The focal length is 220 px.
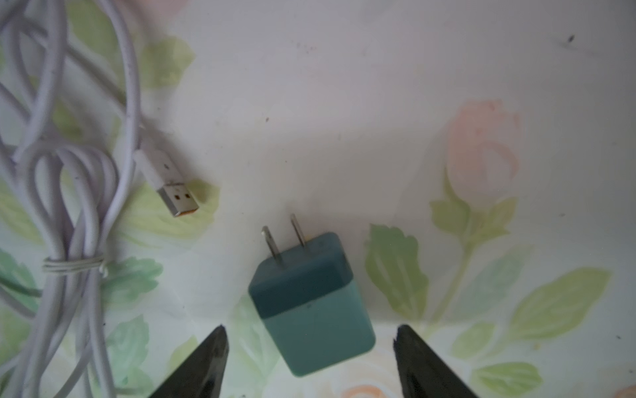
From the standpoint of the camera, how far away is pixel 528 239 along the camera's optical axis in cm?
10.9

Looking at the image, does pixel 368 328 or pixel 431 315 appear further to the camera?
pixel 431 315

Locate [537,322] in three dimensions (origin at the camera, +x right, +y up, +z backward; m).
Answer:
(0.120, -0.057, -0.118)

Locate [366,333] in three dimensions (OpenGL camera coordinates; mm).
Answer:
(23, -50, -95)

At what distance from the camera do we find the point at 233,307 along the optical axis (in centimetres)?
11.8

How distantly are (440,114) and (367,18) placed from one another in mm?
48

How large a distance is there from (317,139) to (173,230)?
81mm

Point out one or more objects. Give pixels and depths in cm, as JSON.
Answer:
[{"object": "teal wall adapter", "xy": [310, 303], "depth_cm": 9.2}]

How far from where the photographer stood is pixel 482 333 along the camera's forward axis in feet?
0.394

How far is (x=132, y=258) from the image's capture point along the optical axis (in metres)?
0.113

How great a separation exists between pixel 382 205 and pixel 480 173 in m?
0.046

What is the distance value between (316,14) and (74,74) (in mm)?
106

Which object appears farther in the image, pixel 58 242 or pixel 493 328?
pixel 493 328

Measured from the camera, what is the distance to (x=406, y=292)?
116 mm

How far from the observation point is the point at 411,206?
10.6 centimetres

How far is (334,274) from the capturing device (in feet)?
0.293

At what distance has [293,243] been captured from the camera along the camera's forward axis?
11.1 cm
